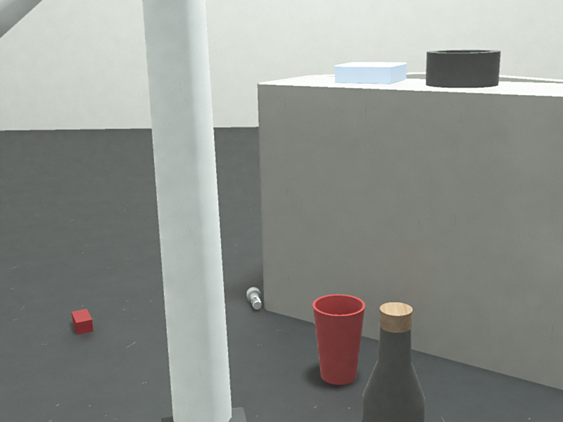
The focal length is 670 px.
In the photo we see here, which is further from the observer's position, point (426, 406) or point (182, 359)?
point (426, 406)

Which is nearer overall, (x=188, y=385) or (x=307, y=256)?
(x=188, y=385)

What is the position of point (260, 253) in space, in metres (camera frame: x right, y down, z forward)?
(-0.047, 0.094, 1.464)

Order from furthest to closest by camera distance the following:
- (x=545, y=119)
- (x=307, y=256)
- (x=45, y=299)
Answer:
1. (x=45, y=299)
2. (x=307, y=256)
3. (x=545, y=119)

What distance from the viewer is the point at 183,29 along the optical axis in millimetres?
499

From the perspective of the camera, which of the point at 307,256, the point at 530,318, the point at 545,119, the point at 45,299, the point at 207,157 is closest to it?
the point at 207,157

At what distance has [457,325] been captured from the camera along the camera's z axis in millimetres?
971

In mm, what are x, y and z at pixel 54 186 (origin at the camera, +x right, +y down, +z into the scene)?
(-721, -77, 2115)

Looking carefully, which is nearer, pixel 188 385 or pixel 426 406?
pixel 188 385

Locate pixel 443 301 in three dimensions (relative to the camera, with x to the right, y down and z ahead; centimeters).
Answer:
(23.7, 13.2, 97.5)

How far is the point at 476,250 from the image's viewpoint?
3.041 feet

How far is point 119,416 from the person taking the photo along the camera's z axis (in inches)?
34.16

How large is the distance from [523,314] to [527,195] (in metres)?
0.167

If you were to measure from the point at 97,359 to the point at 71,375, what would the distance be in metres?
0.052

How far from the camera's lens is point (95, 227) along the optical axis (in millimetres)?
1679

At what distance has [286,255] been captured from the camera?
1120 millimetres

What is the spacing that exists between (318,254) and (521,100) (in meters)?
0.401

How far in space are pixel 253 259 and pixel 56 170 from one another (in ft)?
3.949

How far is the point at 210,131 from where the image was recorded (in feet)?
1.706

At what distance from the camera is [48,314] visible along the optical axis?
3.872 ft

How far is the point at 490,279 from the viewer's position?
3.038 ft

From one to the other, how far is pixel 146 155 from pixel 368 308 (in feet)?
5.590
